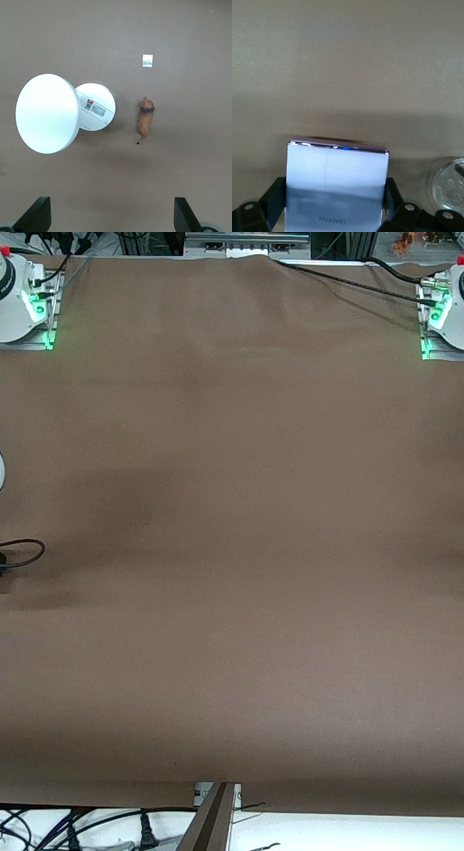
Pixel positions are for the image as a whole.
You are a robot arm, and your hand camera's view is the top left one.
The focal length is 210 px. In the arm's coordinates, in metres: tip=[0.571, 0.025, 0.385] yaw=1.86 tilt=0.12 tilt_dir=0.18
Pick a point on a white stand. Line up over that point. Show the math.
White stand: pixel (93, 104)
Spot straight below the gripper: (124, 115)
Error right in the image: about -0.074 m
Error up in the image: about 0.036 m
Image right, in the arm's axes = (cos(yaw), sin(yaw)) = (cos(1.86), sin(1.86)) = (-0.285, 0.958)
Image up, in the arm's axes = (-sin(yaw), cos(yaw)) = (-0.958, -0.285)
Move = error right * image right + error up * image up = -0.074 * (-0.285, 0.958) + 0.036 * (-0.958, -0.285) = (-0.013, -0.081) m
Target = tip + move = (0.571, 0.025) + (-0.013, -0.081) = (0.558, -0.056) m
Length of the move = sqrt((-0.013)^2 + (-0.081)^2) = 0.082 m
Lined up already (within 0.02 m)? 0.082 >= 0.02, so no
